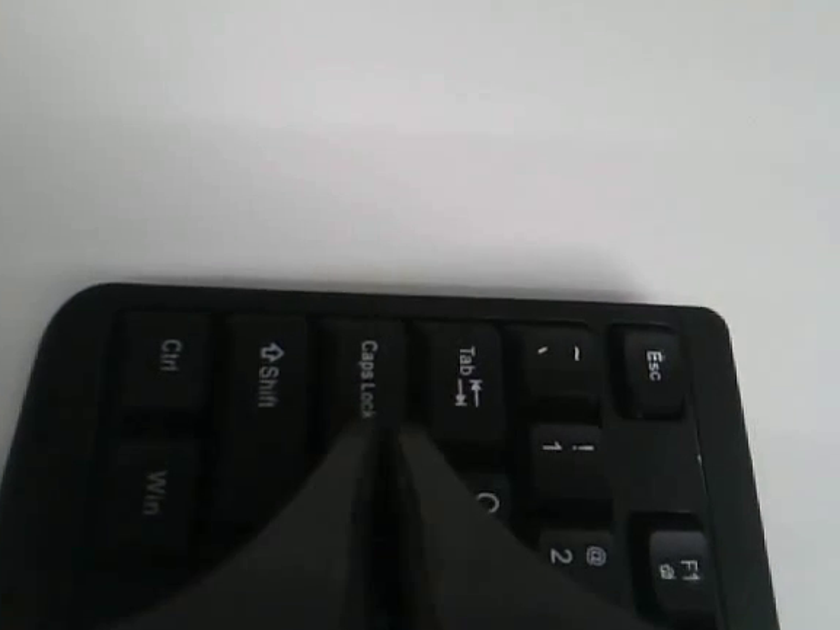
For alignment with the keyboard located at (185, 409), the direction of travel is left.
Along the tool axis, the keyboard located at (185, 409) sits beyond the tool tip by 15 mm.
